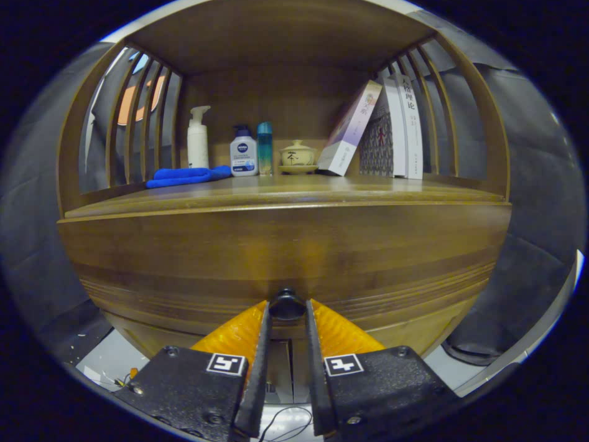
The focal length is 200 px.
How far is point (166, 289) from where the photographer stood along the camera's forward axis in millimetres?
139

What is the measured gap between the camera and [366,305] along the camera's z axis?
150 mm

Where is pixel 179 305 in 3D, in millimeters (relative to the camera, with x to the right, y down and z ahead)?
(-104, 87, 143)

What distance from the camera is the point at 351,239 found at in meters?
0.134

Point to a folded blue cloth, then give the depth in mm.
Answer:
[188,176], 317 mm

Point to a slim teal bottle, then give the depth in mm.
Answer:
[264,149], 418 mm

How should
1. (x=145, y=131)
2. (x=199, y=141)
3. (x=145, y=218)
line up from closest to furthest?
(x=145, y=218)
(x=145, y=131)
(x=199, y=141)

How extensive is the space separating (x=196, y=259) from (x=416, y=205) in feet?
0.559

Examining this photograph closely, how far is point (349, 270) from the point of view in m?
0.140

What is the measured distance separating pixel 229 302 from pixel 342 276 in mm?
92

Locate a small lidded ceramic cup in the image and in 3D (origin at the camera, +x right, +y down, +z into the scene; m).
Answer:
(297, 155), at (0.006, -0.150, 0.383)

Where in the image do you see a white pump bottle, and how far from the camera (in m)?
(197, 138), 0.355 m

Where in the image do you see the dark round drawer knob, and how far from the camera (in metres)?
(287,302), 0.129 metres

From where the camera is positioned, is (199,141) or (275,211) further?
(199,141)

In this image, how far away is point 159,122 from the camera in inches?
12.12

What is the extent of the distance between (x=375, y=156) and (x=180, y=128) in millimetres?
479

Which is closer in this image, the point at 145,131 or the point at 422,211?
the point at 422,211

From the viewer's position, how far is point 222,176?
381 mm

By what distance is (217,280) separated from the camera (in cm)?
13.7

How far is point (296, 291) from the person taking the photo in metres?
0.142

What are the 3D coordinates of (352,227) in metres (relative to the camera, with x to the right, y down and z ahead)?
(0.039, 0.005, 0.131)

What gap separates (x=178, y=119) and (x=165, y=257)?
1.509 ft
